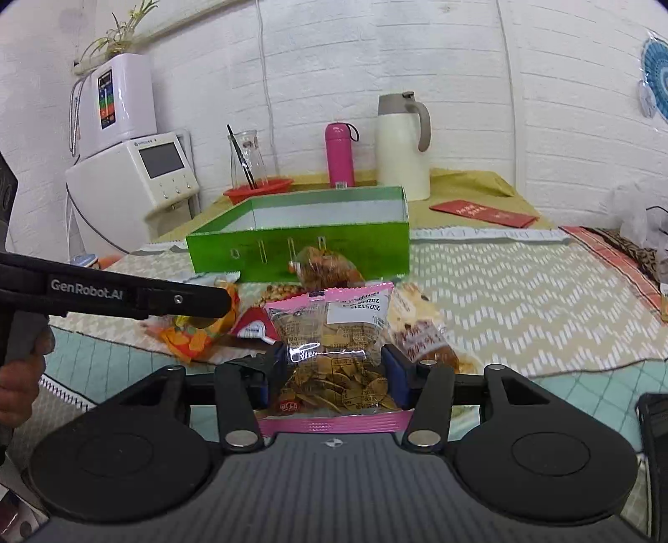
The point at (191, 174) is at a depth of 87.6 centimetres.
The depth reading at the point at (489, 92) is 63.6 centimetres.
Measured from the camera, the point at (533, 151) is 66.5 centimetres away.
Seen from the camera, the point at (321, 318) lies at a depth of 14.5 centimetres.
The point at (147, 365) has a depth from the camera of 24.2 centimetres.
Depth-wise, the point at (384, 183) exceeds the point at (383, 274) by 36.8 centimetres.
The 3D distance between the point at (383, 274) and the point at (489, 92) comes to 65.0 centimetres.
